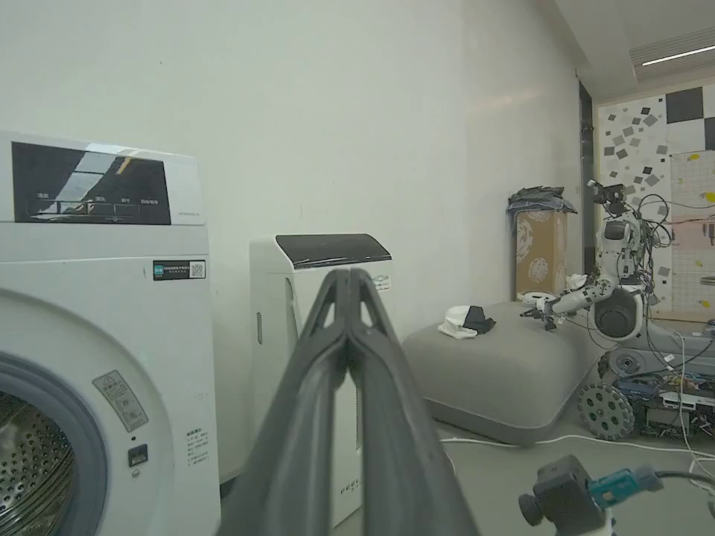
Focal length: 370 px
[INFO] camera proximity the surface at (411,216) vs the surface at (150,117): surface at (150,117)
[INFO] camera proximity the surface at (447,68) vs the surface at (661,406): surface at (661,406)
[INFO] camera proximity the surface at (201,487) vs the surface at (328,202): surface at (201,487)
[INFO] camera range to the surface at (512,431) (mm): 1174
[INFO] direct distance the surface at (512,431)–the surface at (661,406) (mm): 482
